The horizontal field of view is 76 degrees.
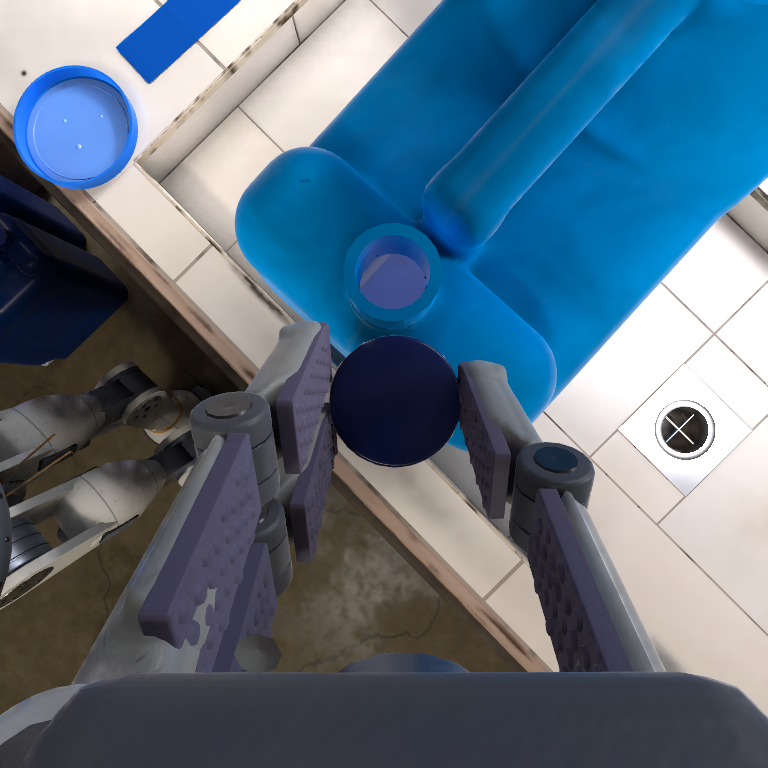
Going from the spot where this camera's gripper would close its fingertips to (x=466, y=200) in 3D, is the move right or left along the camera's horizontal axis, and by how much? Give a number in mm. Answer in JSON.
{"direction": "right", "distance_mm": 25}

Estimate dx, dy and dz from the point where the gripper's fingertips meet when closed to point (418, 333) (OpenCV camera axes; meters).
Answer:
(0.010, -0.029, 0.053)

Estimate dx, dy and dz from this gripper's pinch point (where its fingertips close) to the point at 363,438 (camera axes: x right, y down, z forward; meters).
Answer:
(-0.009, 0.006, 0.009)

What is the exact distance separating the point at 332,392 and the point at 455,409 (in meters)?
0.036

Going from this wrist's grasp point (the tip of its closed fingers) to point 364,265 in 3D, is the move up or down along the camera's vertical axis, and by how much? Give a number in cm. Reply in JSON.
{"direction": "up", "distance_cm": 5.3}

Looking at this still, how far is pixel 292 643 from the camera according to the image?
1.320 m

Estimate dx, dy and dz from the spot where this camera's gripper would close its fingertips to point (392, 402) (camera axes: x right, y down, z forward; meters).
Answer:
(-0.001, -0.004, 0.009)

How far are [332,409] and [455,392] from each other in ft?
0.118

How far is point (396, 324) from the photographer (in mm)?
169

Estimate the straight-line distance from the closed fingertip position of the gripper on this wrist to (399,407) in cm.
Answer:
0.9

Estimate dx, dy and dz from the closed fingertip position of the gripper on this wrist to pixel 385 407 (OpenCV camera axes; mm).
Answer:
(-3, -3, 9)

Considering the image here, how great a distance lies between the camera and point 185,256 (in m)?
0.493

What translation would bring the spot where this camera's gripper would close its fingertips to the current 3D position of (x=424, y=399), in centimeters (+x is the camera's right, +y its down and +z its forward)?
(0.9, -0.5, 0.9)

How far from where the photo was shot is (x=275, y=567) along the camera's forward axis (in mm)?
105

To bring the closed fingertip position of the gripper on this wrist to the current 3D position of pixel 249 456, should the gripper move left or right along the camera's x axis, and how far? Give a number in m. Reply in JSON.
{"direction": "left", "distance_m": 0.027}

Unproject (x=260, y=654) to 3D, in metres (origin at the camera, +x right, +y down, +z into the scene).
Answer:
(-0.006, 0.014, 0.024)

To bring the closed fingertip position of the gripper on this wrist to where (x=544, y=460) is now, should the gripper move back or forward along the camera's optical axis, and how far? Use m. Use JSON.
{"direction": "back", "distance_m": 0.036}

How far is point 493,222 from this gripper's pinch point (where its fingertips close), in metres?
0.084

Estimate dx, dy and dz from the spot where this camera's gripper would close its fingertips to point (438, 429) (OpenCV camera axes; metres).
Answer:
(0.013, 0.003, 0.009)

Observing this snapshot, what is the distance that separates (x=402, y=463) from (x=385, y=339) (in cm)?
3.6
